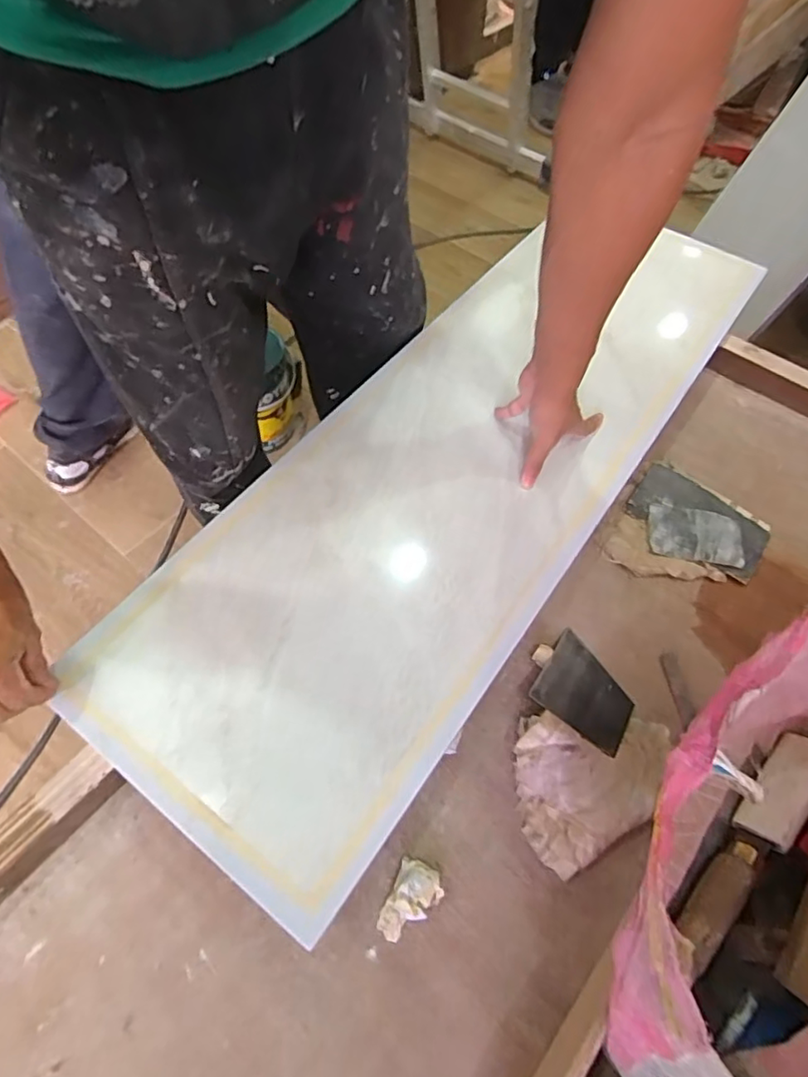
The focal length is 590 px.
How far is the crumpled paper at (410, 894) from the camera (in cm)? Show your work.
Edges: (424, 862), (390, 943)
Physical size ≈ 7.4 cm
Apparent size = √((424 − 390)² + (943 − 862)²) = 88 px
Distance from the camera = focal length × physical size / apparent size = 590 × 7.4 / 88 = 49.6 cm
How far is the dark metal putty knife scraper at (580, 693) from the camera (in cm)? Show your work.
Edges: (542, 663), (629, 724)
Physical size ≈ 10.7 cm
Apparent size = √((629 − 542)² + (724 − 663)²) = 106 px
Distance from the camera = focal length × physical size / apparent size = 590 × 10.7 / 106 = 59.6 cm
